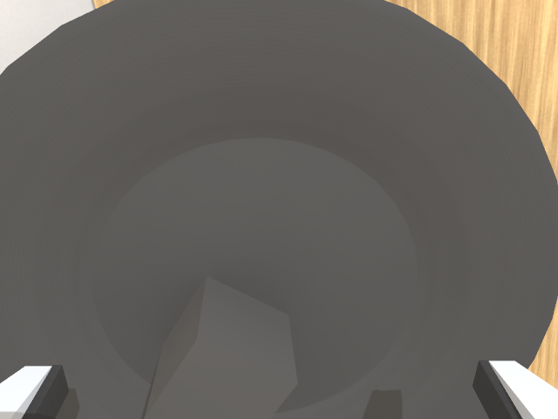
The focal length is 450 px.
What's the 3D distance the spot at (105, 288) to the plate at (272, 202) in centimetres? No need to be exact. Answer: 6 centimeters
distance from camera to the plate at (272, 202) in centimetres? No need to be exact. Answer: 14 centimeters
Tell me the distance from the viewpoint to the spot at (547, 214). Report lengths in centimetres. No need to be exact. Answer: 13 centimeters
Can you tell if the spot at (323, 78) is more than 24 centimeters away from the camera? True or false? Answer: false
